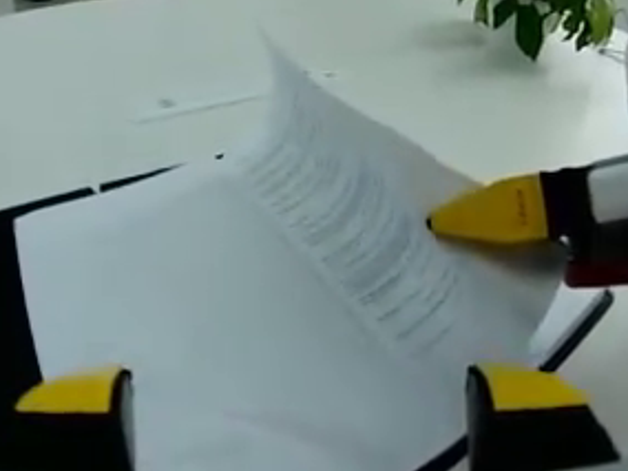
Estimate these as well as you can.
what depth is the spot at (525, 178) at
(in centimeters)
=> It's about 16.8 centimeters away.
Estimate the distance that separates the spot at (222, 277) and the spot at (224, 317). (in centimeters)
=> Best guess: 3.3 centimeters.
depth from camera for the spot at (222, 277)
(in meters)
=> Somewhere near 0.302 meters.
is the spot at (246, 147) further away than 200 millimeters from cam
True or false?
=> true
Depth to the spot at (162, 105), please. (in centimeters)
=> Around 49.0 centimeters.
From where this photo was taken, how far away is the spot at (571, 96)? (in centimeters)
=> Its depth is about 69.2 centimeters.
